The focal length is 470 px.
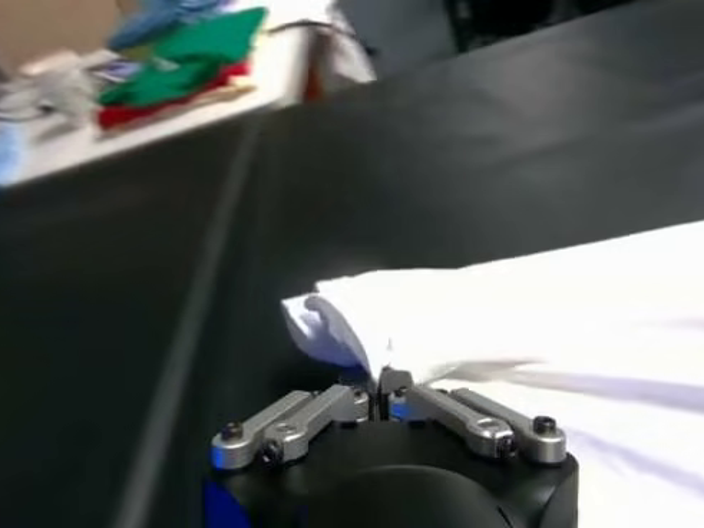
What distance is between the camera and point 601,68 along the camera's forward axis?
0.367m

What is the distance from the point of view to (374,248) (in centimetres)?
33.2

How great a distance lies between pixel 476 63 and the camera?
1.456ft

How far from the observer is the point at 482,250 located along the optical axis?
0.293 metres

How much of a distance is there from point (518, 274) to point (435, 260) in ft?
0.176

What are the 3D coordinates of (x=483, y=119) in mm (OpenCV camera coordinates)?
(107, -117, 383)

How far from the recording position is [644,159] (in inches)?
11.42

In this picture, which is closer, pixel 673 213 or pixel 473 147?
pixel 673 213

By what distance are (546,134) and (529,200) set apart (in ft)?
0.226

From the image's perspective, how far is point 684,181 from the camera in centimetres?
26.8

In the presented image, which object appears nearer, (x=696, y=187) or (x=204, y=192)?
(x=696, y=187)

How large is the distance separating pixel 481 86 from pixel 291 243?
0.219 metres

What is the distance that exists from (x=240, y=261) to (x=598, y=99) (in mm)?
300

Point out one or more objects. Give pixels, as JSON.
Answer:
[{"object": "T-shirt", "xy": [584, 296]}]

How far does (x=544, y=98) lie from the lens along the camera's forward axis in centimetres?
37.0

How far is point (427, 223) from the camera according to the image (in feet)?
1.076

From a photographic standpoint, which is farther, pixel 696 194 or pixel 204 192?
pixel 204 192

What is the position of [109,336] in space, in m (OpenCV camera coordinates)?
(-0.198, 0.059, 0.385)
